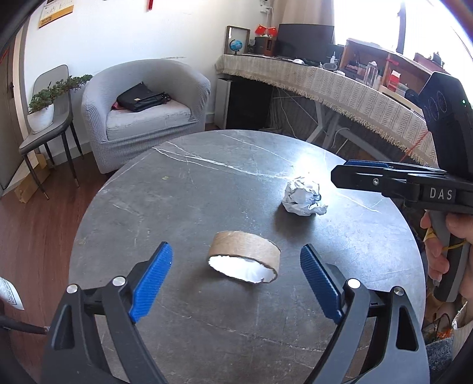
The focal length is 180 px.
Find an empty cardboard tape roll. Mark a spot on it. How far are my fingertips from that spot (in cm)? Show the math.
Where the fingertips would meet: pixel (234, 243), depth ≈ 13.1 cm
Empty cardboard tape roll: pixel (244, 255), depth ≈ 11.5 cm
Ahead = object depth - fingertip depth = 11.5 - 13.1 = -1.6 cm
Right of the fingertips ≈ 0.7 cm
Down from the fingertips ≈ 0.5 cm
Distance = √(ahead² + right² + down²) = √((-1.6)² + 0.7² + 0.5²) = 1.8 cm
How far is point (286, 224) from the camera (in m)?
0.193
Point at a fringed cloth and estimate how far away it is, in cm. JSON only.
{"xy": [325, 83], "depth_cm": 68.5}
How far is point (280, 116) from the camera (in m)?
1.541
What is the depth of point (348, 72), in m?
0.720
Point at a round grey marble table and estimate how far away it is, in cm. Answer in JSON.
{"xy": [207, 183], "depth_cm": 22.6}
